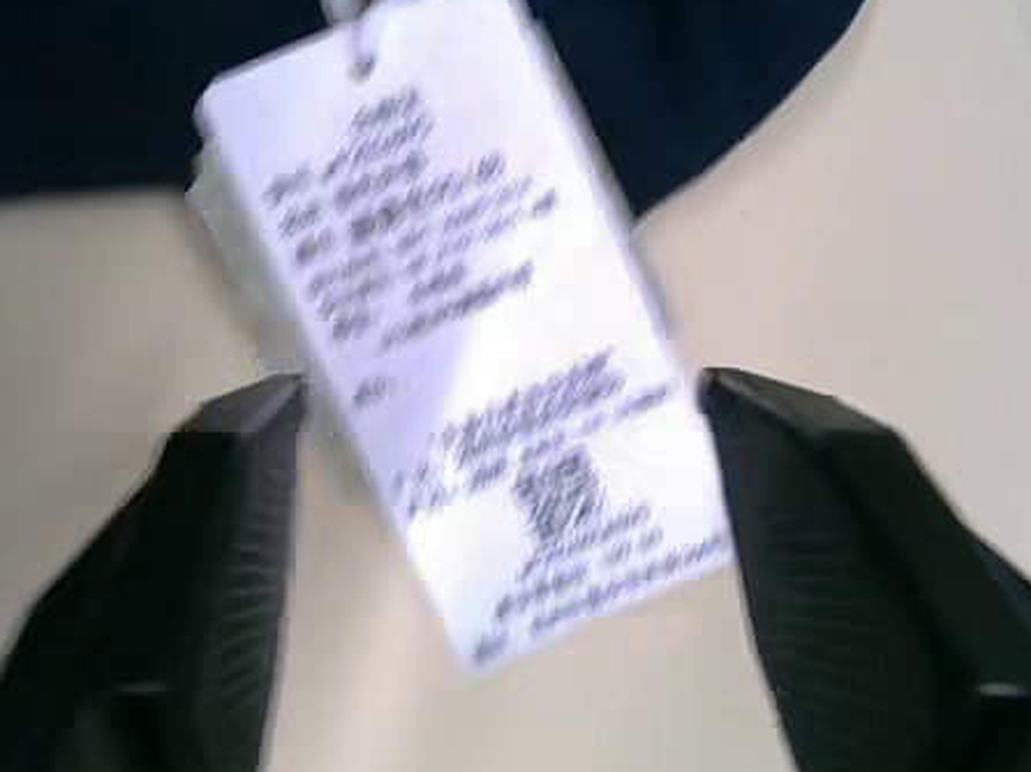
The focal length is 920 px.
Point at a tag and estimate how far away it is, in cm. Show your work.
Position in the image: (468, 299)
Endpoints: (328, 391), (629, 245)
Span in the image = sqrt((629 - 328)**2 + (391 - 245)**2) = 335 px
True span ~ 4.7 cm
Distance = focal length * true span / span in the image = 920 * 4.7 / 335 = 12.9 cm
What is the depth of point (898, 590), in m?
0.06
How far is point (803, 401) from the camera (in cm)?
8.5
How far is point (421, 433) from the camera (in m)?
0.13
